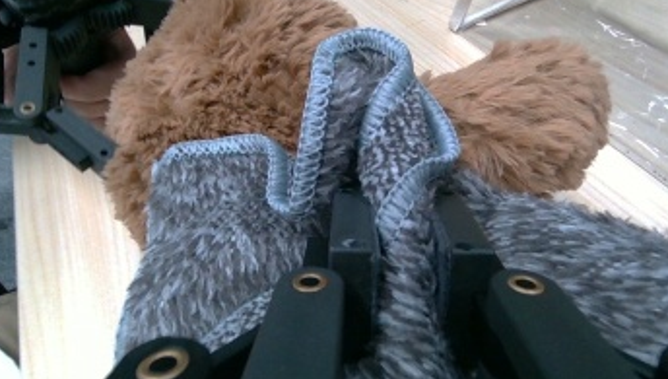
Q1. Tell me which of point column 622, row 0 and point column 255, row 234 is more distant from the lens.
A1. Point column 622, row 0 sits farther back.

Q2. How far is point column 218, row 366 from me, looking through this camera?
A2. It's 63 millimetres away.

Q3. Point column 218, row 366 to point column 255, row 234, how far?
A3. 42 millimetres or so.

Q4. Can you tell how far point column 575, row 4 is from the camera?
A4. Depth: 347 millimetres.

